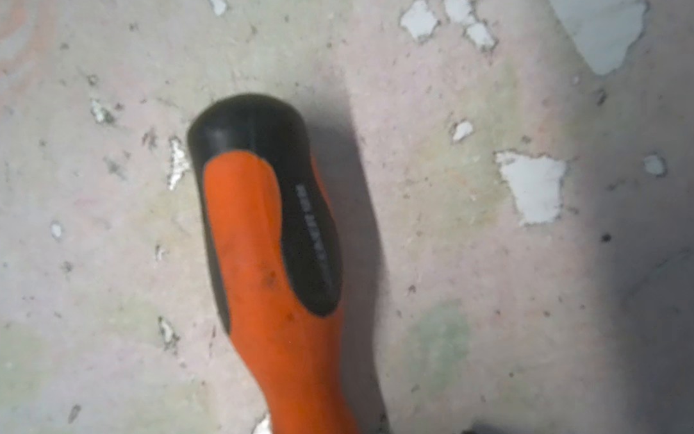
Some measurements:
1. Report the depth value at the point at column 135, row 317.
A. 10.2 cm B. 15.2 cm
A. 10.2 cm
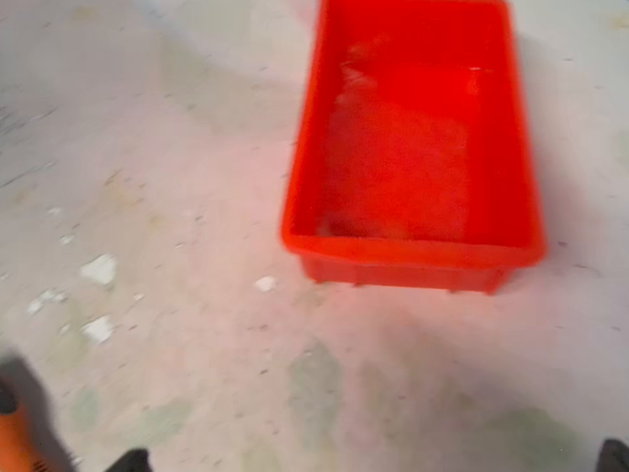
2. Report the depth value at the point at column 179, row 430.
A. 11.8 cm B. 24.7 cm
B. 24.7 cm
